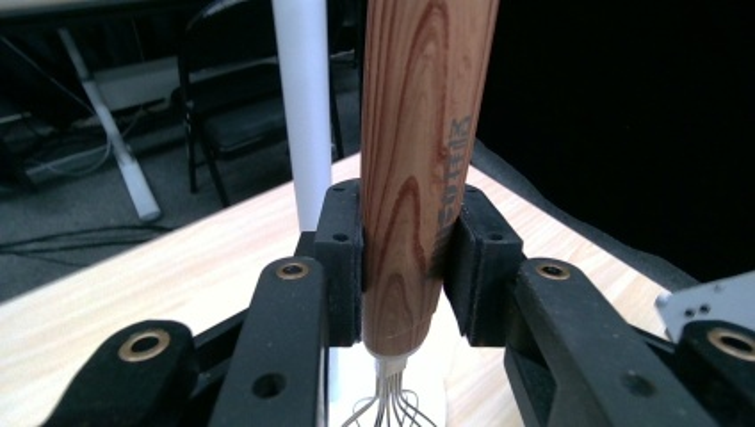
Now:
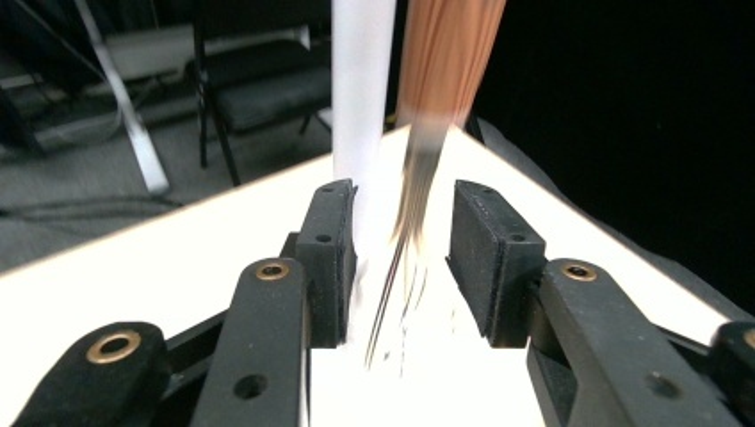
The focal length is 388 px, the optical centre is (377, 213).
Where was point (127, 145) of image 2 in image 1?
[117, 174]
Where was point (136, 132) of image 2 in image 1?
[125, 162]
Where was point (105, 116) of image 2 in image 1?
[95, 148]
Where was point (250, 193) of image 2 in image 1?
[238, 212]
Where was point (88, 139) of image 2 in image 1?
[78, 171]
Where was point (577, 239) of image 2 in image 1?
[548, 237]
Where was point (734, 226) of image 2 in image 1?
[707, 219]
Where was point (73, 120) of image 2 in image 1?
[63, 153]
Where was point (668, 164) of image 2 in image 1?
[641, 163]
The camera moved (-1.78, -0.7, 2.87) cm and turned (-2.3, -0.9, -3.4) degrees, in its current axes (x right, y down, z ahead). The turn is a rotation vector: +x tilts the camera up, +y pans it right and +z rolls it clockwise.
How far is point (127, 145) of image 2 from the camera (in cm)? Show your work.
In image 1: (117, 174)
Lens distortion: small
With the camera's turn undone = (117, 174) rotated by (2.3, 0.9, 3.4) degrees = (128, 144)
Disparity in x = 128 − 127 = 1 px, too small to triangulate
Estimated depth ≈ 155.2 cm
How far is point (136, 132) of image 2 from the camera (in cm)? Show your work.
In image 1: (125, 162)
Lens distortion: small
With the camera's turn undone = (125, 162) rotated by (2.3, 0.9, 3.4) degrees = (136, 132)
Disparity in x = 136 − 136 = 0 px, too small to triangulate
Estimated depth ≈ 152.7 cm
